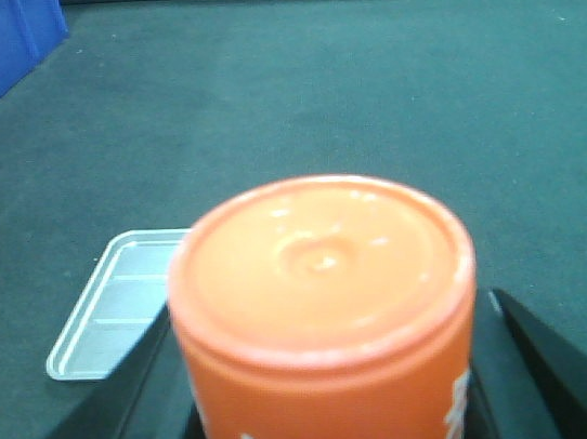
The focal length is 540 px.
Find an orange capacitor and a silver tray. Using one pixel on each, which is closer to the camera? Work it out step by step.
Orange capacitor: at (324, 307), depth ~ 7.1 cm
Silver tray: at (102, 313), depth ~ 40.1 cm
Comparison: 7.1 < 40.1
Closer: orange capacitor
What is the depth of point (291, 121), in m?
0.623
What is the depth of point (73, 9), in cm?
101.3
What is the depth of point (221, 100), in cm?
67.6
